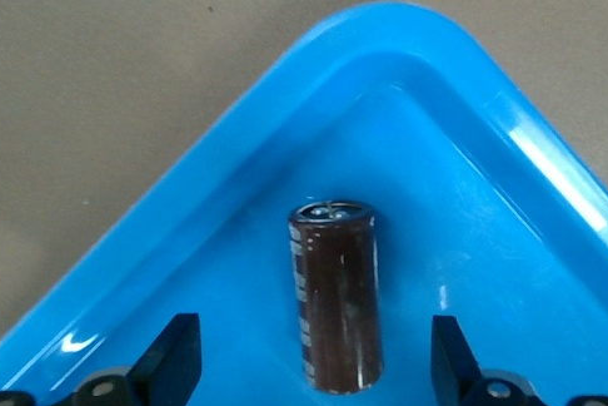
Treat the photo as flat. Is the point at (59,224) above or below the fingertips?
above
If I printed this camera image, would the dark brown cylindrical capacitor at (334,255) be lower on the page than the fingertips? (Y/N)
N
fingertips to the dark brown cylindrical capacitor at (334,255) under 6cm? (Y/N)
Y
